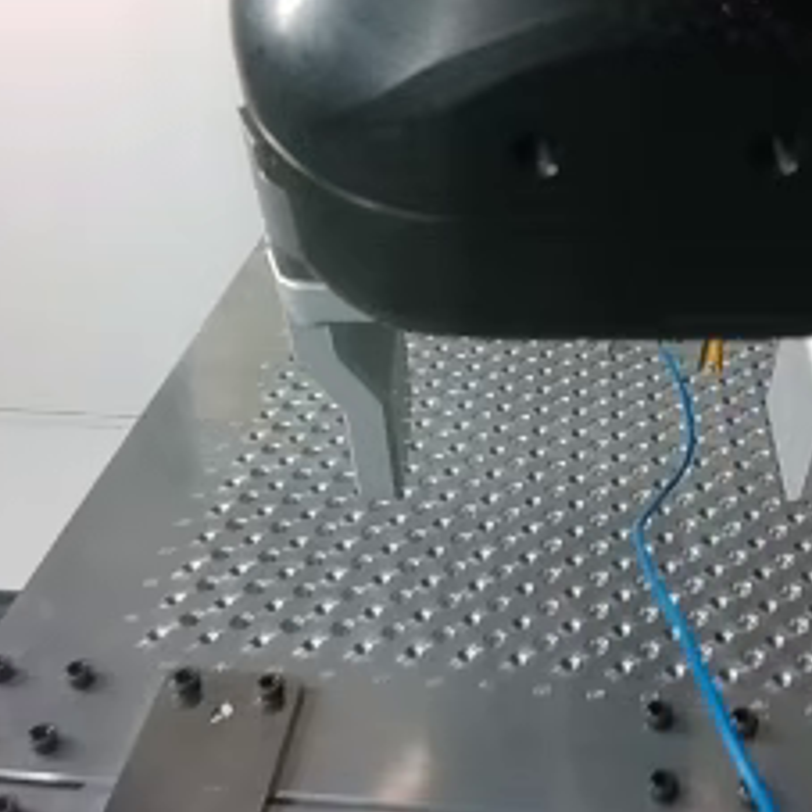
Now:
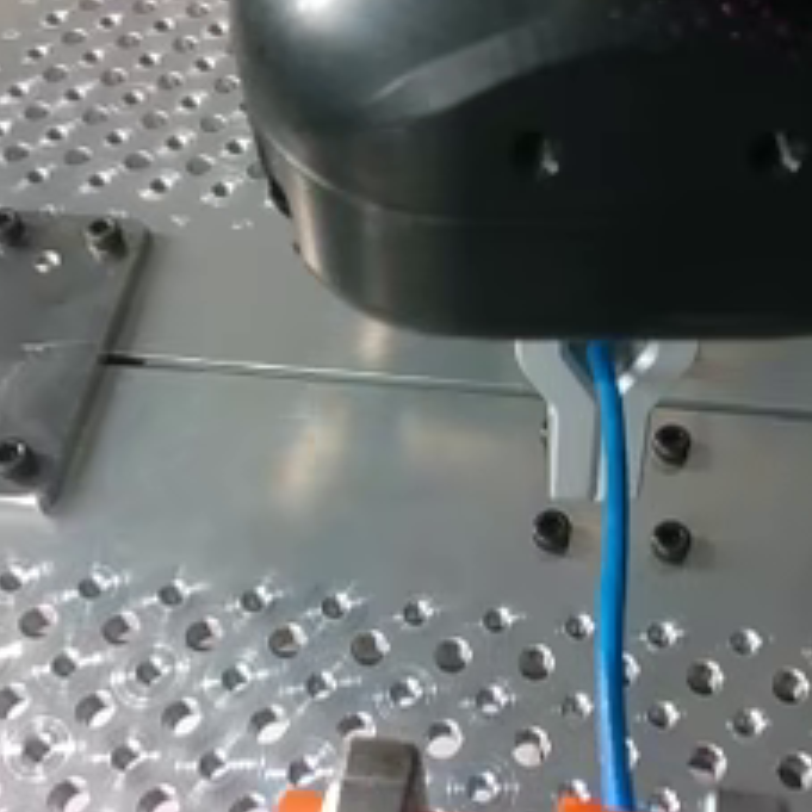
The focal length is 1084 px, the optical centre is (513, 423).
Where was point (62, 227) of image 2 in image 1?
[232, 682]
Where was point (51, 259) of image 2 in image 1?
[224, 711]
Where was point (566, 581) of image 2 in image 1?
out of view
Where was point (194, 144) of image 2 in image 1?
[338, 611]
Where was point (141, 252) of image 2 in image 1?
[296, 704]
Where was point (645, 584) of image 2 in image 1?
out of view
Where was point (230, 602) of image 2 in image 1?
out of view
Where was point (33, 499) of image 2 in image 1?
out of view
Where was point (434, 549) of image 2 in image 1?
out of view
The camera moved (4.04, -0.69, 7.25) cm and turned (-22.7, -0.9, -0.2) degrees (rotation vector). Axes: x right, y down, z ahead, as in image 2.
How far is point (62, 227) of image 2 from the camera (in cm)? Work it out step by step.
In image 1: (232, 682)
Lens distortion: small
With the camera's turn undone = (232, 682) rotated by (22.7, 0.9, 0.2) degrees = (254, 245)
Parallax in x = 254 - 62 = 192 px
Pixels from centre = 254 - 513 = -259 px
Depth = (focal length · move right - pixels from centre · move ahead) / parallax = (1084 · 4.04 - (-259) · 7.25) / 192 = (4379.36 - (-1877.75)) / 192 = 6257.11 / 192 = 32.6 cm
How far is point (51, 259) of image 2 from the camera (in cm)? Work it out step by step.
In image 1: (224, 711)
Lens distortion: small
With the camera's turn undone = (224, 711) rotated by (22.7, 0.9, 0.2) degrees = (249, 273)
Parallax in x = 249 - 51 = 198 px
Pixels from centre = 249 - 513 = -264 px
Depth = (focal length · move right - pixels from centre · move ahead) / parallax = (1084 · 4.04 - (-264) · 7.25) / 198 = (4379.36 - (-1914)) / 198 = 6293.36 / 198 = 31.8 cm
